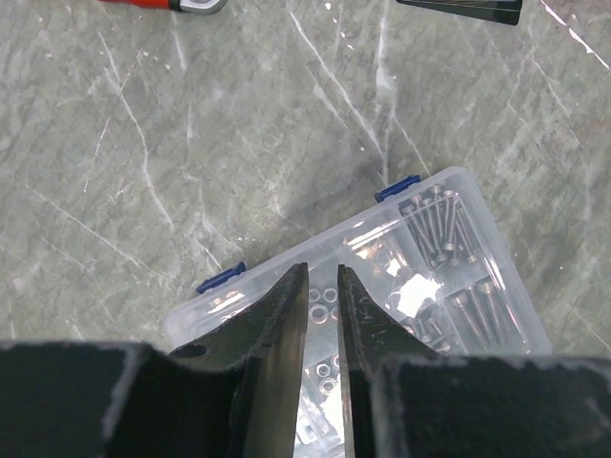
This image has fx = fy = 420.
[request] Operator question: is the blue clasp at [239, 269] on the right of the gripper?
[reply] No.
